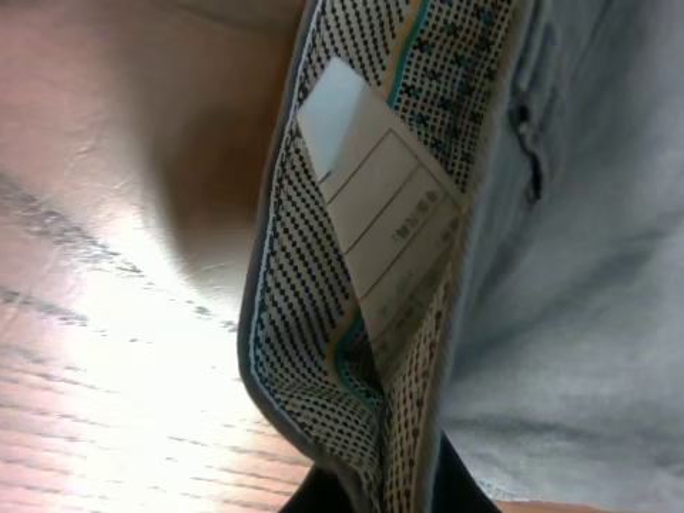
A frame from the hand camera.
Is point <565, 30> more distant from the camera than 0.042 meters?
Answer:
yes
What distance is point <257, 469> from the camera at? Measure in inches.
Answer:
It's roughly 5.3 inches from the lens.
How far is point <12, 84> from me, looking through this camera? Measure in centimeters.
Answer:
8.8 centimeters.
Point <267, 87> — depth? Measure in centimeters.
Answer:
Roughly 9.5 centimeters.
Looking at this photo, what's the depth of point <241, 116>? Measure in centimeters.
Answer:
Somewhere near 9.6 centimeters.
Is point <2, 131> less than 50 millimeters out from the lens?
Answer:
no
